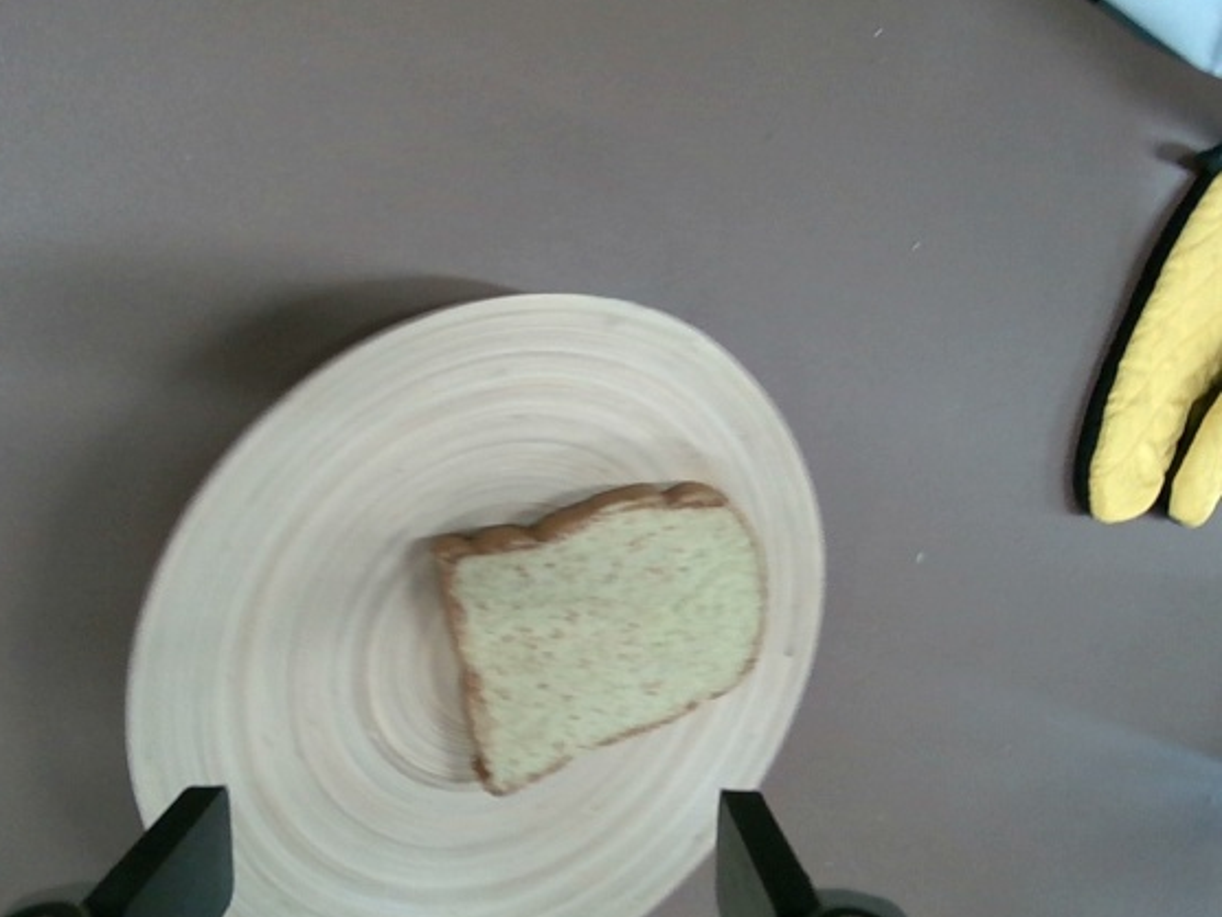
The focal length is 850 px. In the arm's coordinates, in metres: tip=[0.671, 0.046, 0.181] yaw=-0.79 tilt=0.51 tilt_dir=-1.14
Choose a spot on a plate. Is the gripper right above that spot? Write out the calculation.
Plate: at (325, 641)
Going straight down, the gripper lands at: (283, 592)
Offset right in the image ≈ 0.015 m
Offset up in the image ≈ -0.026 m
Image right, in the arm's axes = (cos(yaw), sin(yaw)) = (cos(-0.79), sin(-0.79)) = (0.704, -0.710)
Image up, in the arm's axes = (-sin(yaw), cos(yaw)) = (0.710, 0.704)
Move = offset right · image right + offset up · image up = 0.015 · (0.704, -0.710) + (-0.026) · (0.710, 0.704) = (-0.008, -0.029) m
Goal = tip + move = (0.671, 0.046) + (-0.008, -0.029) = (0.663, 0.017) m
Length of the move = √((-0.008)² + (-0.029)²) = 0.030 m
Lined up (within 0.02 m)? 0.030 ≥ 0.02, so no
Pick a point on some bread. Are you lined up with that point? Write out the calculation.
Bread: at (608, 635)
Going straight down, the gripper lands at: (283, 592)
Offset right in the image ≈ 0.132 m
Offset up in the image ≈ -0.039 m
Image right, in the arm's axes = (cos(yaw), sin(yaw)) = (cos(-0.79), sin(-0.79)) = (0.704, -0.710)
Image up, in the arm's axes = (-sin(yaw), cos(yaw)) = (0.710, 0.704)
Move = offset right · image right + offset up · image up = 0.132 · (0.704, -0.710) + (-0.039) · (0.710, 0.704) = (0.065, -0.121) m
Goal = tip + move = (0.671, 0.046) + (0.065, -0.121) = (0.736, -0.075) m
Length of the move = √(0.065² + (-0.121)²) = 0.137 m
Lined up (within 0.02 m)? 0.137 ≥ 0.02, so no
